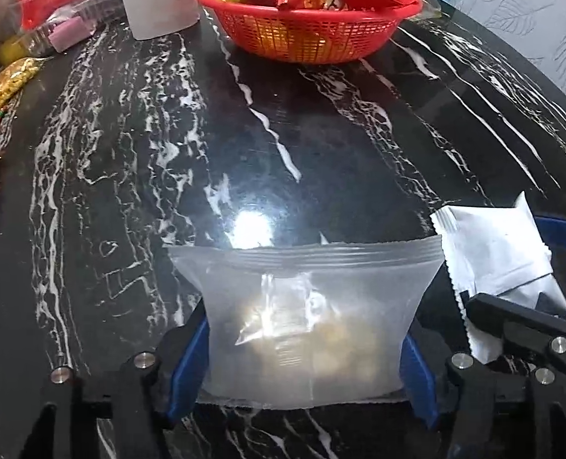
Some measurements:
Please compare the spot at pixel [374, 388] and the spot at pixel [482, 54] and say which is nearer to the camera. The spot at pixel [374, 388] is the nearer one.
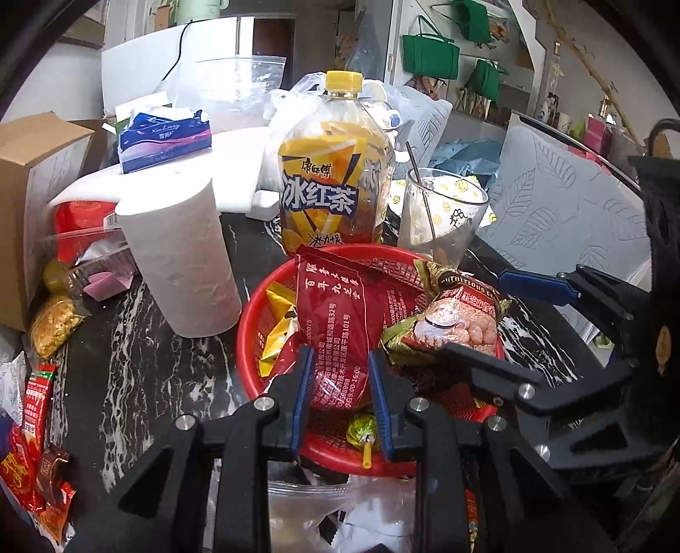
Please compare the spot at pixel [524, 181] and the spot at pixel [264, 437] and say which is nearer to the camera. The spot at pixel [264, 437] is the nearer one.
